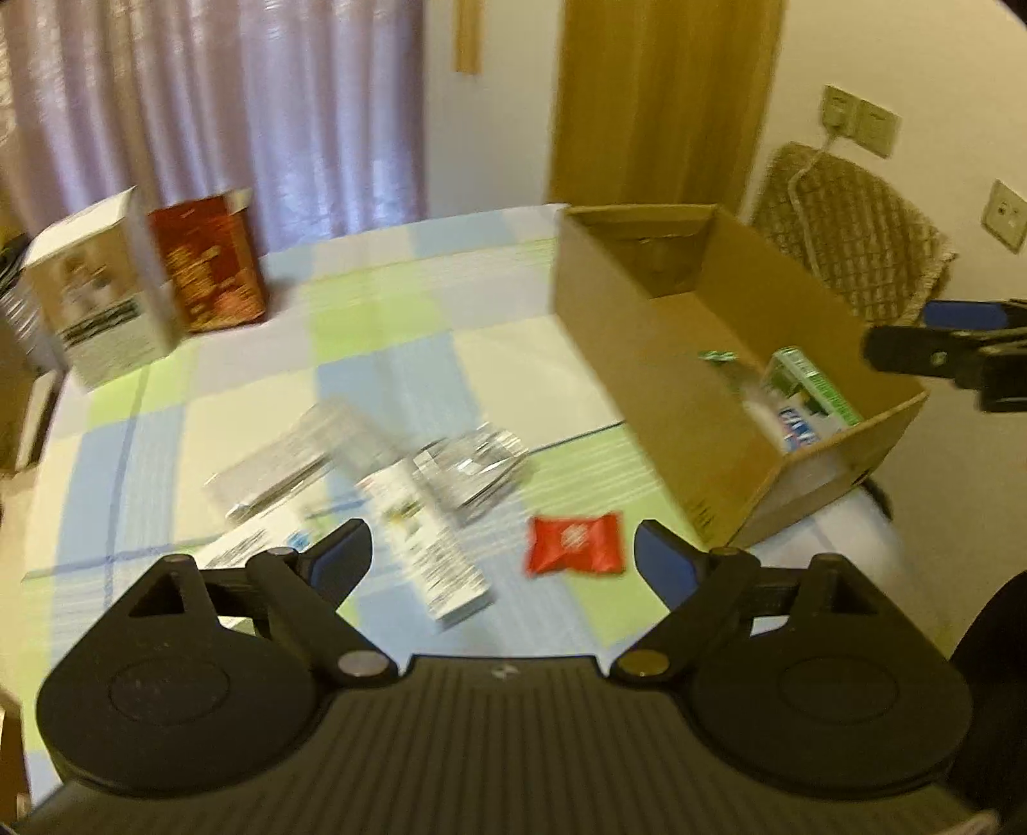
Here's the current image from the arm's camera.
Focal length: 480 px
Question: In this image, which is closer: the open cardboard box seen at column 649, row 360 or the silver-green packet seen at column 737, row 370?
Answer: The open cardboard box.

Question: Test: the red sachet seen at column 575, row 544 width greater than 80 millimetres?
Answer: No.

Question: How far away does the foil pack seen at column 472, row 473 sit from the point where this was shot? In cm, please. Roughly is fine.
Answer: 35 centimetres.

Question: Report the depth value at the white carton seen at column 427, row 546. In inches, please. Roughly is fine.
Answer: 12 inches.

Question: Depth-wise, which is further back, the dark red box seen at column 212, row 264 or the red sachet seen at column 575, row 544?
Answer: The dark red box.

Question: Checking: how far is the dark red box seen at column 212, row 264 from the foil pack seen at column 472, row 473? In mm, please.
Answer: 361 millimetres.

